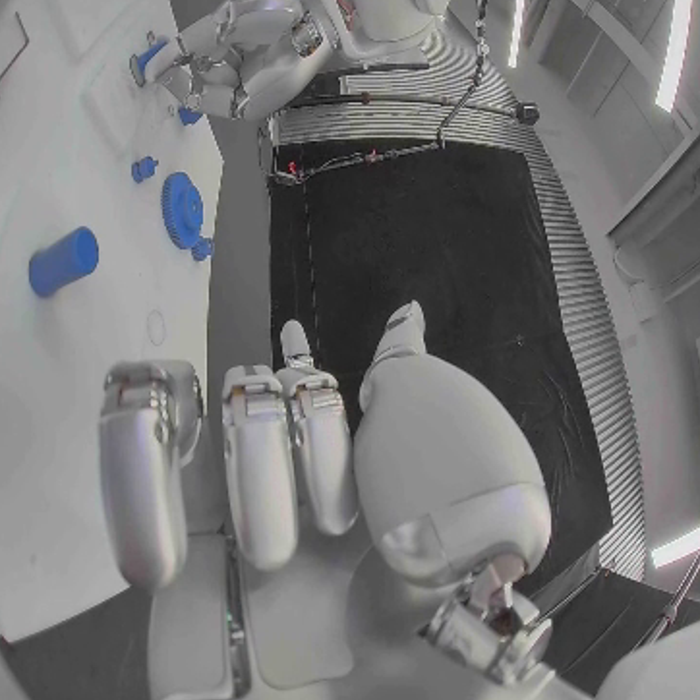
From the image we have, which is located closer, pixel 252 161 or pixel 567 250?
pixel 252 161

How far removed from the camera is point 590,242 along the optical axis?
1.176 metres

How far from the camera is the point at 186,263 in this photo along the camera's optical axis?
0.238 meters

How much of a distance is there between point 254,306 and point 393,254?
2.116ft

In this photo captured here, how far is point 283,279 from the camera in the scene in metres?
0.941

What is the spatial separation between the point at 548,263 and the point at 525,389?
0.566 metres

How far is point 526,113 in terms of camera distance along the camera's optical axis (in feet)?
2.500

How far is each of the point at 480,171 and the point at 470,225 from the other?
0.290 meters

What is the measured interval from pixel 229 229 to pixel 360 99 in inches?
28.61

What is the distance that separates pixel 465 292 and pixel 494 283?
159mm

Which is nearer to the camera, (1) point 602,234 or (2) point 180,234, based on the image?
(2) point 180,234

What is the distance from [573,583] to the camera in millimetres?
772

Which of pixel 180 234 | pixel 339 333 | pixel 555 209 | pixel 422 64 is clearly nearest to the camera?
pixel 180 234

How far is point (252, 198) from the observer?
0.512 meters

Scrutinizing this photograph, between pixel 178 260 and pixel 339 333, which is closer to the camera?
pixel 178 260

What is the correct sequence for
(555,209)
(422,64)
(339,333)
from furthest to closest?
1. (555,209)
2. (339,333)
3. (422,64)

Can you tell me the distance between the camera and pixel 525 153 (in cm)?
121.5

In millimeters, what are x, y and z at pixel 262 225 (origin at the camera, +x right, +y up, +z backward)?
(-220, 243, -597)

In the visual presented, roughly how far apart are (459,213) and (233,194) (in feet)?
3.186

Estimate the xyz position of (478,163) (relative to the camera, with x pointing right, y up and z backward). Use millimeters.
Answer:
(633, 751, -1073)

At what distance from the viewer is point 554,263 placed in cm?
109.7

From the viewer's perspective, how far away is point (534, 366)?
959 millimetres

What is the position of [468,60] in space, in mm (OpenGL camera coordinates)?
(922, 1881, -1457)
